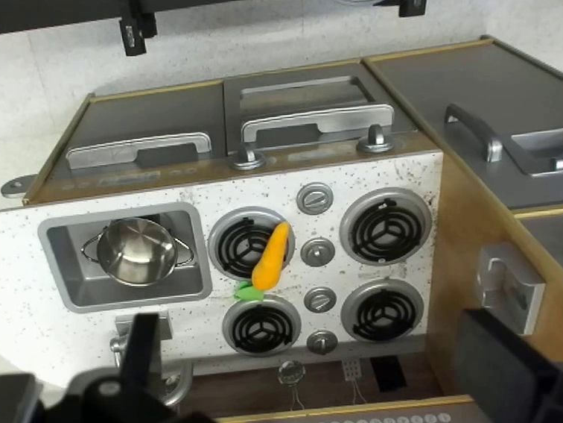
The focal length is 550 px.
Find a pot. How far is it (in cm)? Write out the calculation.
Location: (138, 254)
Endpoints: (106, 227), (167, 275)
Size in pixels = √((167 − 106)² + (275 − 227)²) = 78 px
Actual size ≈ 12.7 cm
Depth = focal length × actual size / size in pixels = 550 × 12.7 / 78 = 89.6 cm
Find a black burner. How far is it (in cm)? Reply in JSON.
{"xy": [238, 248], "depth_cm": 85.3}
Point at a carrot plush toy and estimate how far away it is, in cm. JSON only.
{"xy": [272, 257], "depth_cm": 84.3}
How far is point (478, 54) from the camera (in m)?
1.13
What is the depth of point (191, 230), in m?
0.86
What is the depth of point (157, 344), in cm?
14.2
